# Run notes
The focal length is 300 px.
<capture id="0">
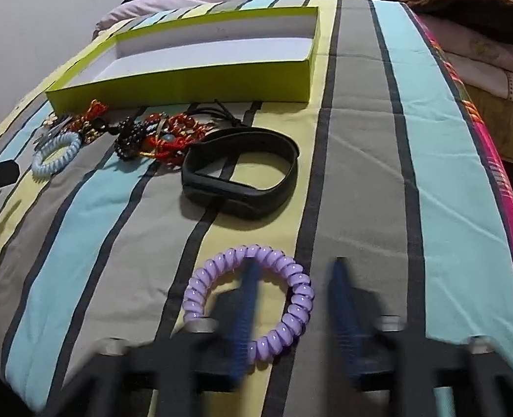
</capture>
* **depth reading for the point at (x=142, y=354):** 7.2 centimeters
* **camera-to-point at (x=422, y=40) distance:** 24.9 centimeters
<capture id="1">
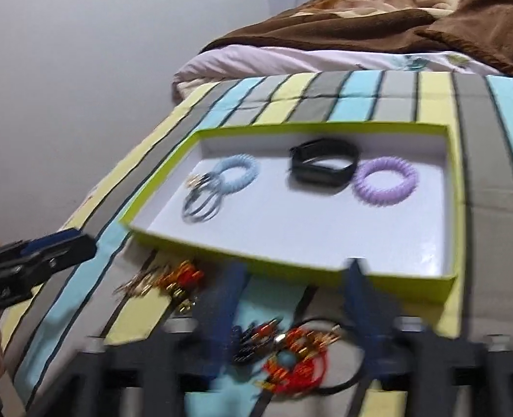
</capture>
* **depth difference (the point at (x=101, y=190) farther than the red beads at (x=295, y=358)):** 24.0 centimeters
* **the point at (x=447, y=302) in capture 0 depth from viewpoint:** 10.3 centimeters
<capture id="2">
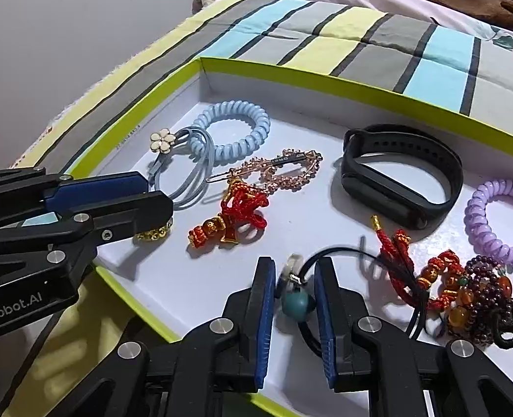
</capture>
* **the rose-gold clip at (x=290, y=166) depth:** 16.6 centimeters
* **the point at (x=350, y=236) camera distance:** 13.7 centimeters
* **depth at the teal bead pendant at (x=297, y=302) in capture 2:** 11.4 centimeters
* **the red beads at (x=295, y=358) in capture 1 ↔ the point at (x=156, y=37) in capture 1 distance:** 154.9 centimeters
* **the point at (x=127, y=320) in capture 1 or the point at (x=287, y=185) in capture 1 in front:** The point at (x=127, y=320) in capture 1
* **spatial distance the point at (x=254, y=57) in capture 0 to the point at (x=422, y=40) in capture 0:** 18.2 centimeters
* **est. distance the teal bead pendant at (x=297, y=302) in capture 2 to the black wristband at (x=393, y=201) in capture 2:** 6.1 centimeters
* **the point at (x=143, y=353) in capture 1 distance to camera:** 7.3 centimeters
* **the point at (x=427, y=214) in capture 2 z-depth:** 11.8 centimeters
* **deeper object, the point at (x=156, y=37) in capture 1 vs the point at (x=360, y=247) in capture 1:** The point at (x=156, y=37) in capture 1
